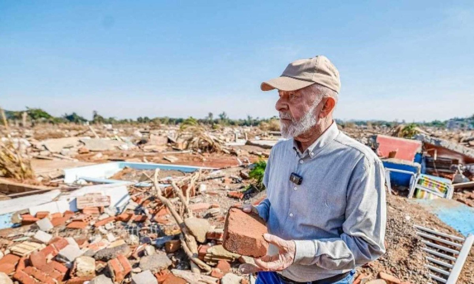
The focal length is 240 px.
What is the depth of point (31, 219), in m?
4.54
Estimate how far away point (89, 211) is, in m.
4.92
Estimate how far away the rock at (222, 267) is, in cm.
313.1
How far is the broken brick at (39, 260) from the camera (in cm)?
332.2
